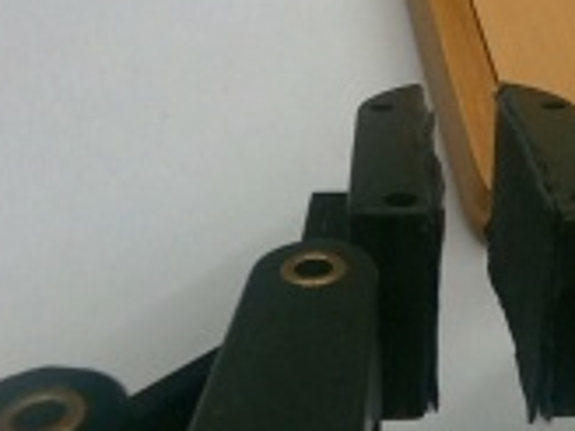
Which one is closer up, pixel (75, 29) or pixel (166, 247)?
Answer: pixel (166, 247)
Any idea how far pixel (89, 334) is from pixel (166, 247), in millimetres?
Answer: ~22 mm
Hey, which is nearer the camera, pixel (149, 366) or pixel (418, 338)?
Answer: pixel (418, 338)
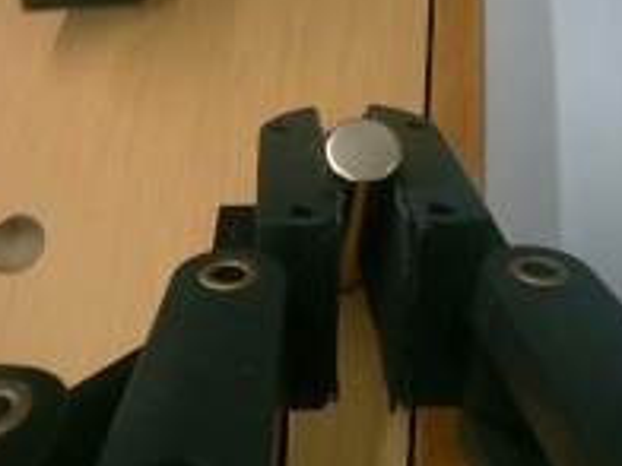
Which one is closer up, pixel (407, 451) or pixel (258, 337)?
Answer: pixel (258, 337)
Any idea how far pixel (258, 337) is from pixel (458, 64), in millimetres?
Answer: ~97 mm
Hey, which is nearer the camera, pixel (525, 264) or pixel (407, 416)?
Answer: pixel (525, 264)
